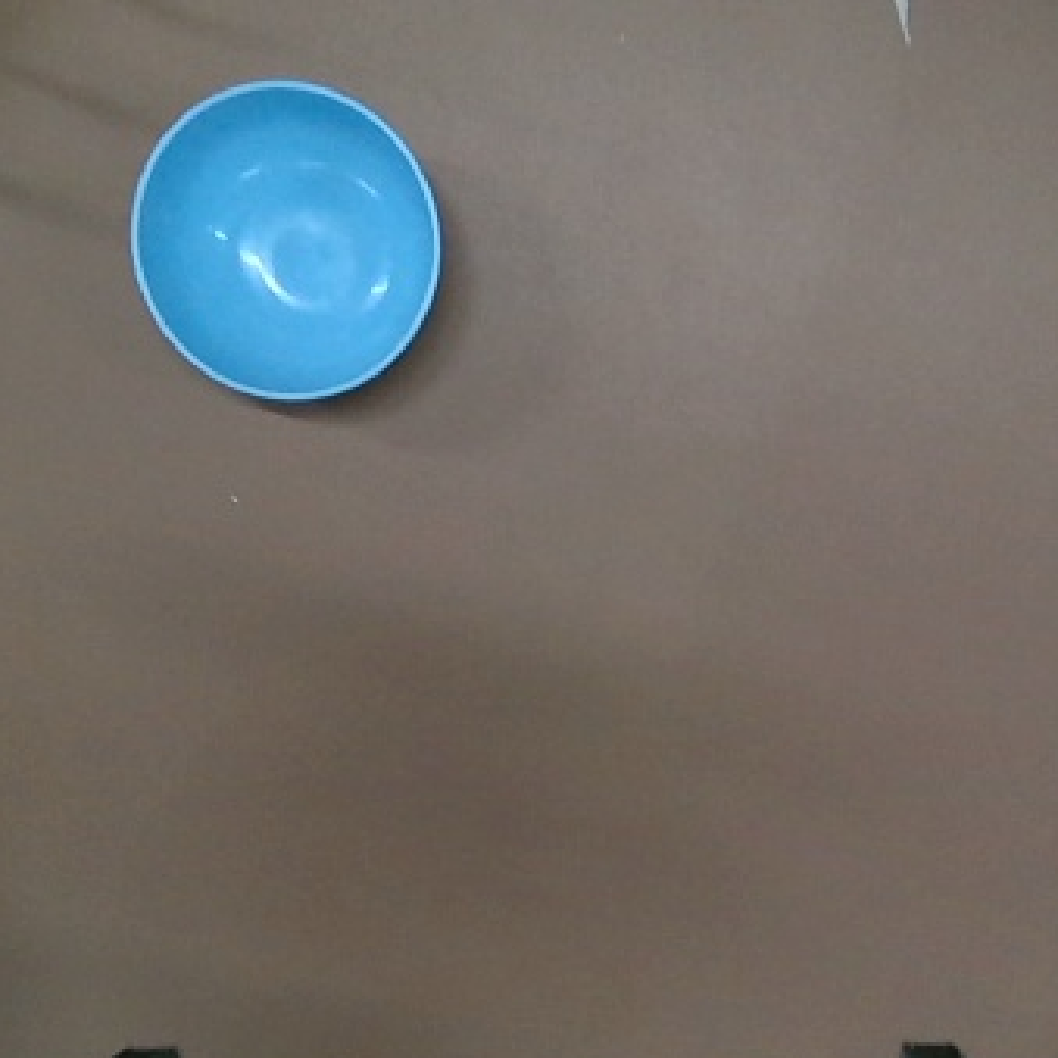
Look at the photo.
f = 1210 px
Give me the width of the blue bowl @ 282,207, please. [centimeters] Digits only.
13.3

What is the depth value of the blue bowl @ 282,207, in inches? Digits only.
21.7

